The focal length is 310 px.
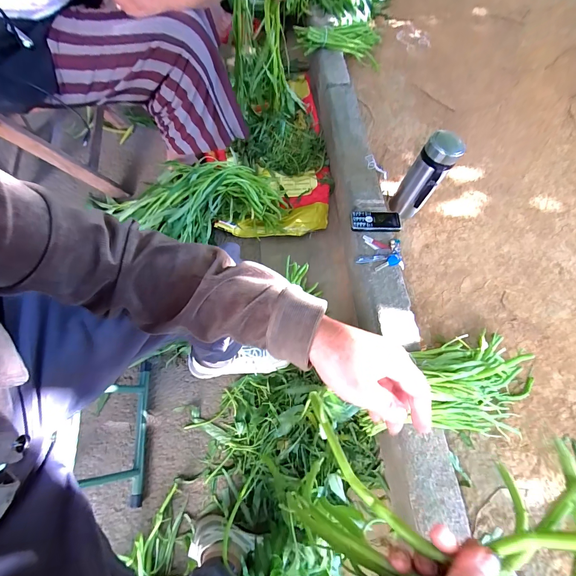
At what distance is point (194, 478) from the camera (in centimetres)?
66.8

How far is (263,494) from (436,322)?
1.882 feet

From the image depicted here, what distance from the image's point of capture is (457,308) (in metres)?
0.801

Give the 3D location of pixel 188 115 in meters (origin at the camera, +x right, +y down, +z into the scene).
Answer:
(-0.231, -0.398, 0.701)

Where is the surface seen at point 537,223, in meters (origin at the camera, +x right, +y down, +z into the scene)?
(0.748, -0.192, 0.936)

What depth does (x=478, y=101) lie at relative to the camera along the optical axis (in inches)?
45.41

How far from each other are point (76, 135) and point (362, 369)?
1.272 meters

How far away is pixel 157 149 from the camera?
3.306ft

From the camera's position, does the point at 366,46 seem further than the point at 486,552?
Yes

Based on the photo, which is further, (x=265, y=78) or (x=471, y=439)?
(x=265, y=78)

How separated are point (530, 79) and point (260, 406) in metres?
1.634

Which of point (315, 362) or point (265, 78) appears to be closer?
point (315, 362)

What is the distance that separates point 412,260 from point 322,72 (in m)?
0.765

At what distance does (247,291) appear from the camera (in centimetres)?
26.7

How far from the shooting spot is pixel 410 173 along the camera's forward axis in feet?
2.700

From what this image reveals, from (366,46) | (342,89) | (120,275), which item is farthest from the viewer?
(366,46)

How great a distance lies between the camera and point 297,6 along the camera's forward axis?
4.167 ft

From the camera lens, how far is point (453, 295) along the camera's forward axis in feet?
2.678

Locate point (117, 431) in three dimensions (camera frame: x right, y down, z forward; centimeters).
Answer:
(-39.7, 33.5, 69.9)

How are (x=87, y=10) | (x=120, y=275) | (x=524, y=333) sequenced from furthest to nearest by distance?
(x=524, y=333) → (x=87, y=10) → (x=120, y=275)

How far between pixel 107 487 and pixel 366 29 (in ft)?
5.201

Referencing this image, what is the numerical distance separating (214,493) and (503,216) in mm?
1086

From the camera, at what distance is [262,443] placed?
682 mm
